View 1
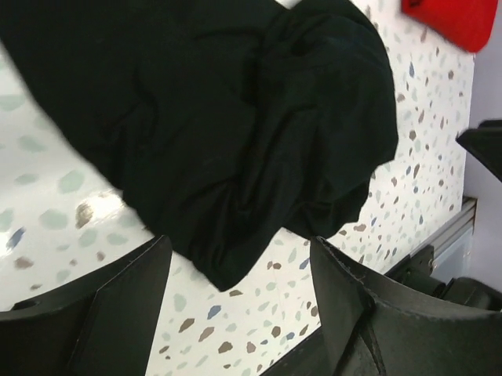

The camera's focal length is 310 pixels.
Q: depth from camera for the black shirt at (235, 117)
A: about 27.5 centimetres
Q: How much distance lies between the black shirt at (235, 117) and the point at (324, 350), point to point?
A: about 39.2 centimetres
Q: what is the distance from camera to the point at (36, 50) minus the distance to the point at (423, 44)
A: about -25.0 centimetres
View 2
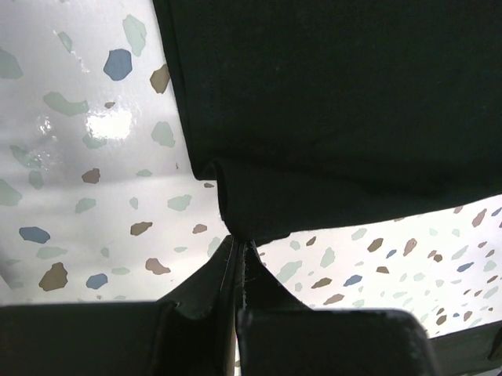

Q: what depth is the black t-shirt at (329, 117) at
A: about 19.2 centimetres
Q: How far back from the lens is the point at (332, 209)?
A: about 21.8 centimetres
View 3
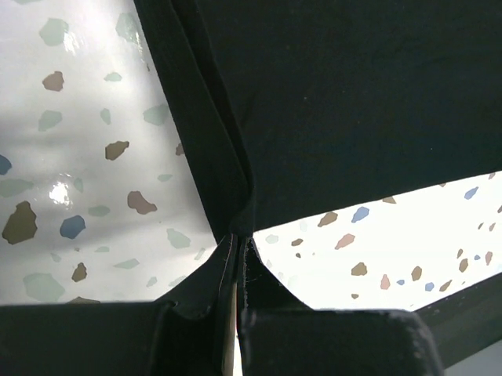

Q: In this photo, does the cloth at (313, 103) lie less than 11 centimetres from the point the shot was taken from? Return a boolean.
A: false
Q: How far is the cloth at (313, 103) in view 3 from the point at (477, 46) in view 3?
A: about 15.7 centimetres
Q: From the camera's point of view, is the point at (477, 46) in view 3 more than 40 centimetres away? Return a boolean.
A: false
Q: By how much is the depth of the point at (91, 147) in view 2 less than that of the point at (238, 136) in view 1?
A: 11.2 centimetres
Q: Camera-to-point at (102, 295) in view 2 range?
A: about 21.6 centimetres
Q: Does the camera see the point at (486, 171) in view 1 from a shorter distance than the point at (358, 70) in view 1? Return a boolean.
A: false
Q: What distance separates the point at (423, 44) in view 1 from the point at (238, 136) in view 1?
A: about 35.4 centimetres
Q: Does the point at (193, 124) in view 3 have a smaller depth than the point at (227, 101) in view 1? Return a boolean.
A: true
